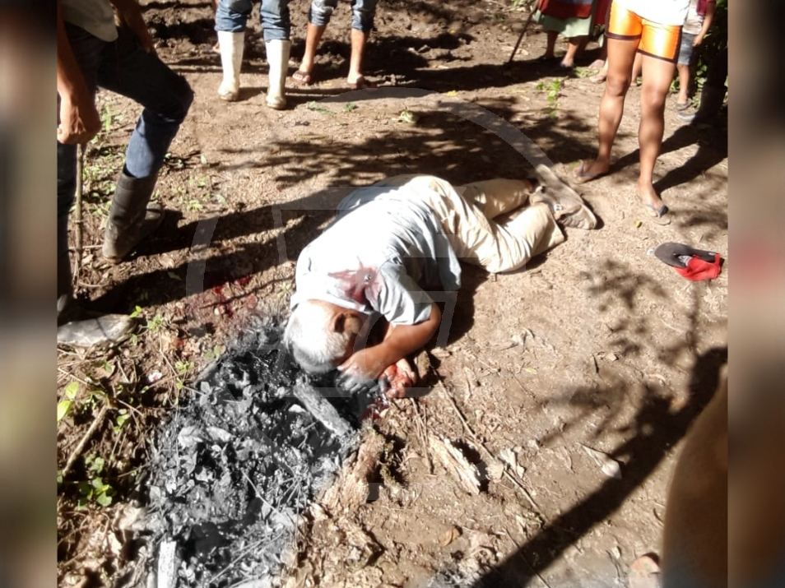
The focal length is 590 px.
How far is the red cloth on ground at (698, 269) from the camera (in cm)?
278.5
